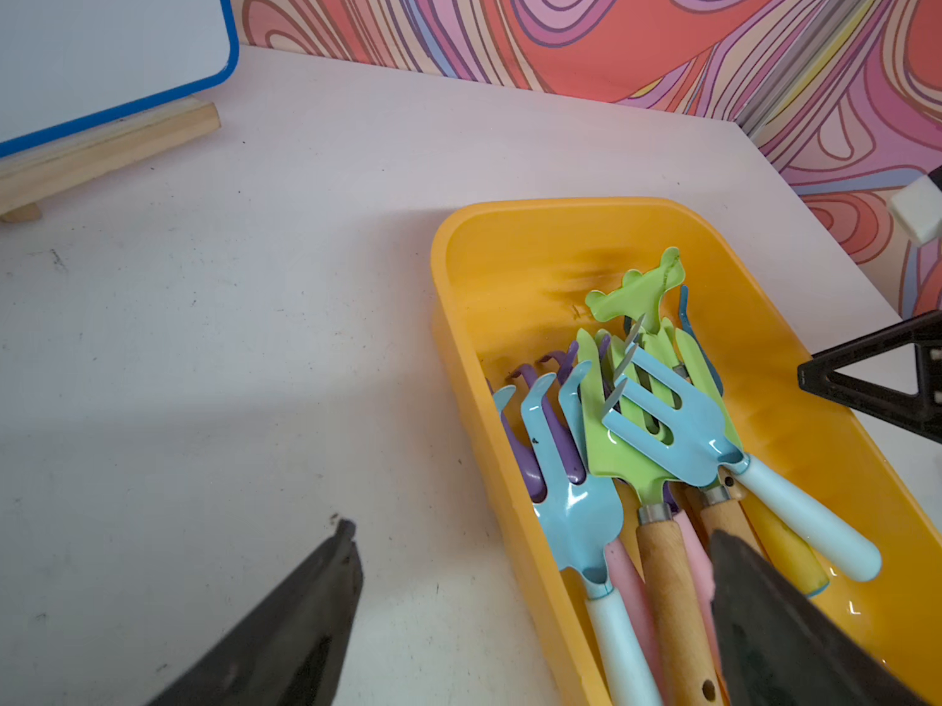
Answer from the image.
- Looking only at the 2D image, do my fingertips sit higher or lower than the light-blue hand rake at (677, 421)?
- lower
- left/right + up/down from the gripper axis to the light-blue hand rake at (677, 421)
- 9.1 cm right, then 8.2 cm down
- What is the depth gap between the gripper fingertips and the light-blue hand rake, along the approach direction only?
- 14.5 cm
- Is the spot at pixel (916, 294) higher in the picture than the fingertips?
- yes
